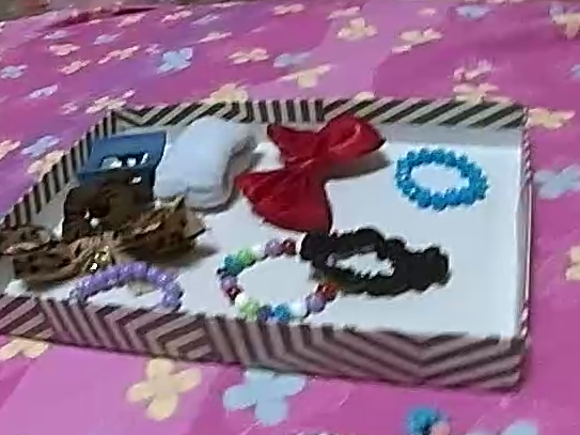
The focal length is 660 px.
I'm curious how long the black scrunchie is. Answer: ~0.081 m
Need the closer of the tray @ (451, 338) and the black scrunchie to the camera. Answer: The tray
